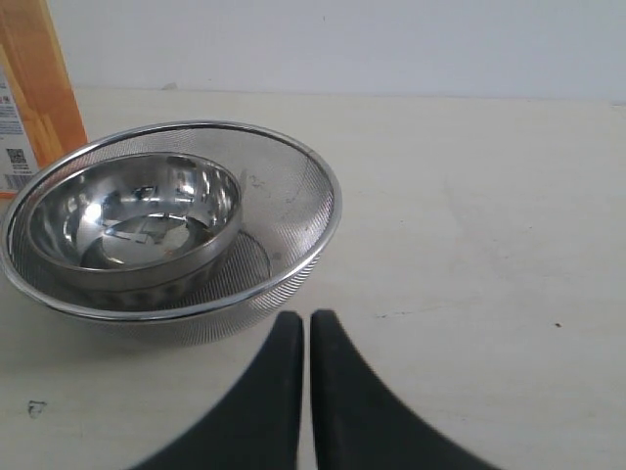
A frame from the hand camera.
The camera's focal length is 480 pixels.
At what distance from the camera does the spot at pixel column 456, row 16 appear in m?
0.567
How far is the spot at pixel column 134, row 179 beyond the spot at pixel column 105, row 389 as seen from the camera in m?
0.060
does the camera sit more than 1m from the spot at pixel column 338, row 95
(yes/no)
no
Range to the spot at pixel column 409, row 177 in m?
0.471
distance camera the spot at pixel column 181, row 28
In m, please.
0.588
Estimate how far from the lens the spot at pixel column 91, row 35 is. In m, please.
0.597
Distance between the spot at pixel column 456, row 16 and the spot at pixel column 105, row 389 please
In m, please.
0.525
